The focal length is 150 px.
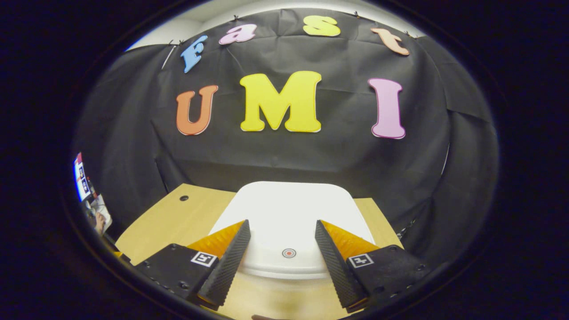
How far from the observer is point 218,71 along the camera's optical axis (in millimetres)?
501

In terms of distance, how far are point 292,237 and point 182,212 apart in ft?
2.131

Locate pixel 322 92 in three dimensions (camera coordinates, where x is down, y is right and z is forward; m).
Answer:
(-0.331, 0.144, 0.487)

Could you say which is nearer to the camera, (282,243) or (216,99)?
(282,243)

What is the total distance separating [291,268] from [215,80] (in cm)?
81.4

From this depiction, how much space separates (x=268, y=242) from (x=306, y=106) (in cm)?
54.1

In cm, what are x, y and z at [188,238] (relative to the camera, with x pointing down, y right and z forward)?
(32.6, -38.4, 37.7)

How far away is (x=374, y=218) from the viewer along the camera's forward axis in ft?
1.653

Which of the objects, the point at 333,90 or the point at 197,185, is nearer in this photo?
the point at 333,90

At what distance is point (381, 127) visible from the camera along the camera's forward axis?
463 millimetres

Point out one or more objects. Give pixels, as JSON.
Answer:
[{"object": "closed flat lid", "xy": [289, 213]}]

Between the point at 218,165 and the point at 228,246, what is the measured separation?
659mm

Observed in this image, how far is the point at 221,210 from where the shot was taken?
22.59 inches

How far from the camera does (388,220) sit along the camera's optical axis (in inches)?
24.97

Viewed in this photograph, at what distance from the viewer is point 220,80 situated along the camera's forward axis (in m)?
0.519

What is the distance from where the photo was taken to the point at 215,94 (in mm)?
549

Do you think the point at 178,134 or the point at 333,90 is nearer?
the point at 333,90

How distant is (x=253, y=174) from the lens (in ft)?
2.204
